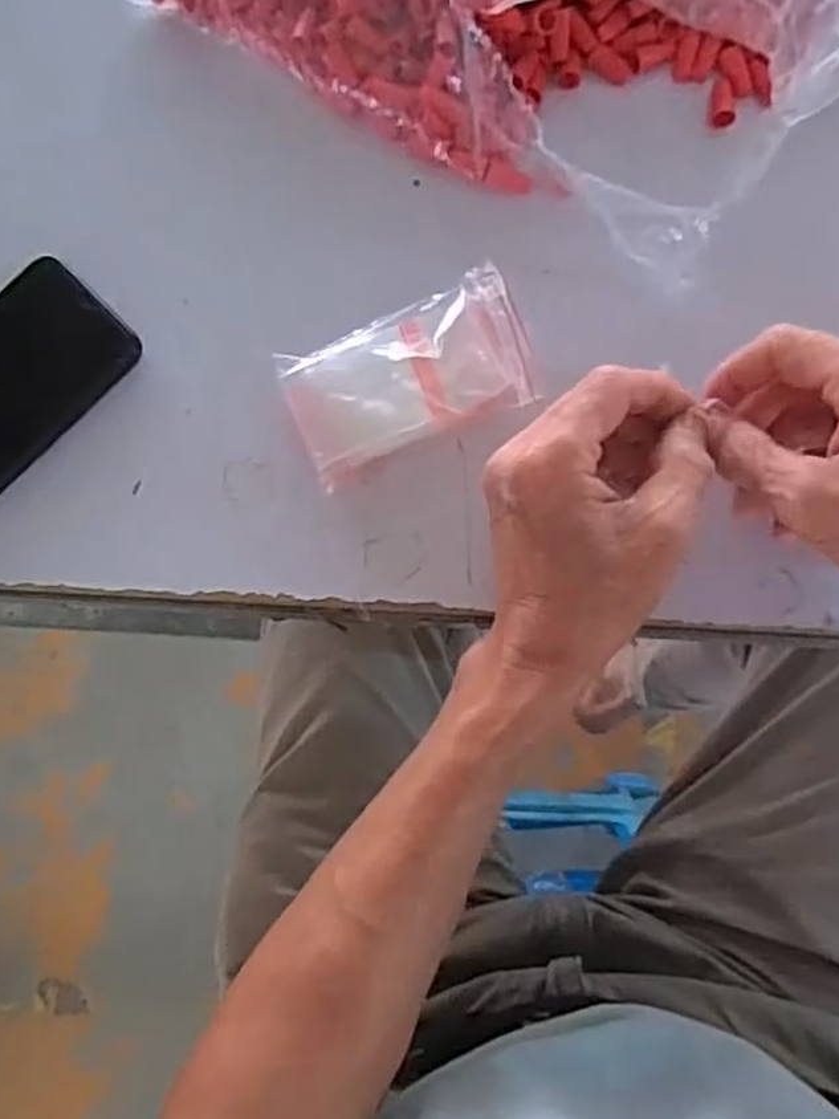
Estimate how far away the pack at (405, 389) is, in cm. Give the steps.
Opposite edges: (295, 425), (521, 325)
Physical size ≈ 11.5 cm
Apparent size = √((521 − 295)² + (425 − 325)²) = 247 px
Focal length ≈ 860 px
Depth = focal length × physical size ÷ apparent size = 860 × 11.5 ÷ 247 = 40.0 cm
